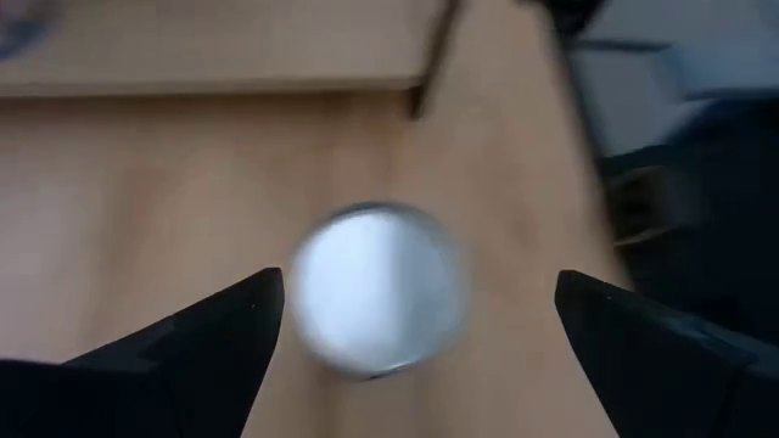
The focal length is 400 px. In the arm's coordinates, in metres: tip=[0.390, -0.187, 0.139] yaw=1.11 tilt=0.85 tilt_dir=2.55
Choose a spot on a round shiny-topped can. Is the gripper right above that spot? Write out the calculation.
Round shiny-topped can: at (374, 288)
Where the gripper would land: (404, 326)
Offset right in the picture ≈ -0.012 m
Offset up in the picture ≈ 0.013 m
Picture right, in the arm's axes = (cos(yaw), sin(yaw)) = (cos(1.11), sin(1.11)) = (0.445, 0.896)
Picture up, in the arm's axes = (-sin(yaw), cos(yaw)) = (-0.896, 0.445)
Move = offset right × picture right + offset up × picture up = -0.012 × (0.445, 0.896) + 0.013 × (-0.896, 0.445) = (-0.017, -0.005) m
Goal = tip + move = (0.390, -0.187) + (-0.017, -0.005) = (0.373, -0.192) m
Distance to move = √((-0.017)² + (-0.005)²) = 0.018 m
Lined up (within 0.02 m)? 0.018 < 0.02, so yes
